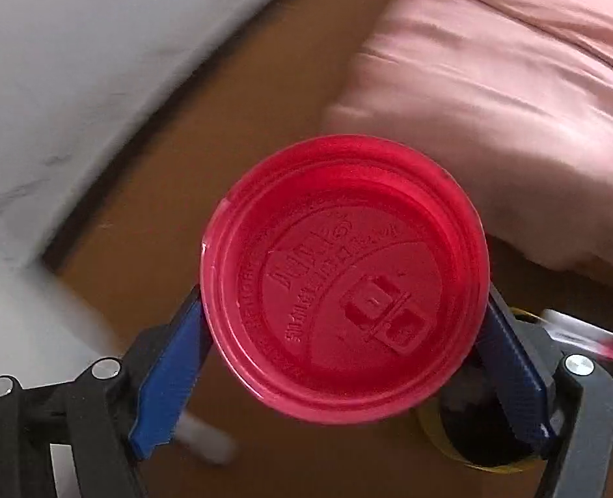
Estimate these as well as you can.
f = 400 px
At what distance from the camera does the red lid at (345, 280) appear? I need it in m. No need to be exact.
0.12 m
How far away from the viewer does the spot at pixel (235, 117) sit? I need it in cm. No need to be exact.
100 cm
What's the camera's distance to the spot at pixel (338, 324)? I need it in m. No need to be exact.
0.12 m
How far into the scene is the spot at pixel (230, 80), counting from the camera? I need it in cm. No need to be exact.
106 cm
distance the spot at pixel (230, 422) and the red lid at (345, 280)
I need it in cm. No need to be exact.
70 cm
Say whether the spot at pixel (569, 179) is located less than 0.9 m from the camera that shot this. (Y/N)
Y
